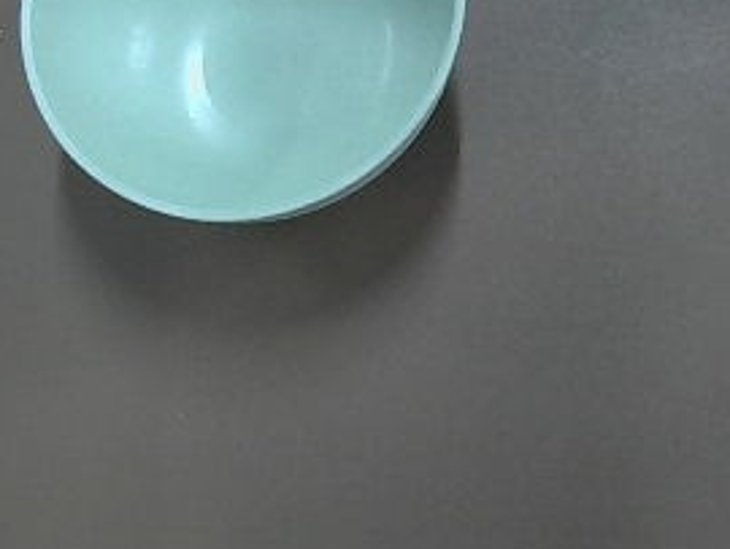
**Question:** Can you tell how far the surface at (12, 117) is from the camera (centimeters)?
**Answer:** Roughly 43.6 cm.

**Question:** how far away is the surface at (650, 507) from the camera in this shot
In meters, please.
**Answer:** Roughly 0.375 m.

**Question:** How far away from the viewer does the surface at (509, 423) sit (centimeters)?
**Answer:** Roughly 38.7 cm.

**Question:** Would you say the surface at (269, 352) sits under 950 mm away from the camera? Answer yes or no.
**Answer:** Yes.

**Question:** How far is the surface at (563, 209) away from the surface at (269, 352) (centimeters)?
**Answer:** Roughly 10.5 cm.

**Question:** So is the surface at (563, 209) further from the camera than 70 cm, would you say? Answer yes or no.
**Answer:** No.

